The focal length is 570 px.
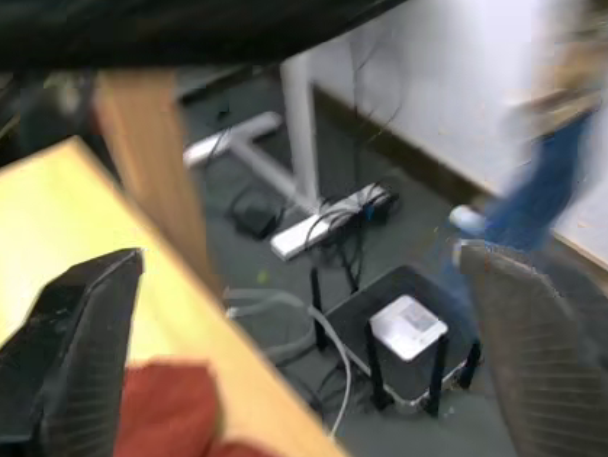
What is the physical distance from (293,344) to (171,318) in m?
0.78

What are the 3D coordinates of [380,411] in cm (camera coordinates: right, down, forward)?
(12.6, 30.2, 96.8)

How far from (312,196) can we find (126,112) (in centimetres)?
95.9

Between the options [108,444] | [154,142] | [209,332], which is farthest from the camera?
[154,142]

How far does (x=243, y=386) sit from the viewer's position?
28.6 centimetres

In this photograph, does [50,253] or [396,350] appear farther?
[396,350]

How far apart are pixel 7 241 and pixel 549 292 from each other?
38.5 centimetres

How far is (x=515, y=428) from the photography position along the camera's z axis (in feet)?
0.29

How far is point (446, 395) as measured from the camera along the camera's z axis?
0.98 metres

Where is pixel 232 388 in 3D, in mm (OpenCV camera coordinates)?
(-36, 80, 286)

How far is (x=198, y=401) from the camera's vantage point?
0.895 feet

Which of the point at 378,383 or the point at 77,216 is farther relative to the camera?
the point at 378,383

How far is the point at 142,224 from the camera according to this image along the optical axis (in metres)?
0.39

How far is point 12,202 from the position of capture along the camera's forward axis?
41.4 centimetres

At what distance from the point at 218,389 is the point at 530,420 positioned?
22.2 cm

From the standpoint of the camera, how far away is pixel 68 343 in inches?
2.71

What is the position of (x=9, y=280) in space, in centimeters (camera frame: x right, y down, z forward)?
(-19.1, 3.4, 35.4)

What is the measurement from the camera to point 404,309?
1064 millimetres

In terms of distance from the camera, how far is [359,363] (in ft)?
3.27

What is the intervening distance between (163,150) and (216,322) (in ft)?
0.45

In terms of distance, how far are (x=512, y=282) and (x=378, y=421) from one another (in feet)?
3.02

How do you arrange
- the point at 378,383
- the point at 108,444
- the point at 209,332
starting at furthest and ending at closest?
the point at 378,383 > the point at 209,332 > the point at 108,444

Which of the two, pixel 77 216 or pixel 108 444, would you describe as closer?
pixel 108 444
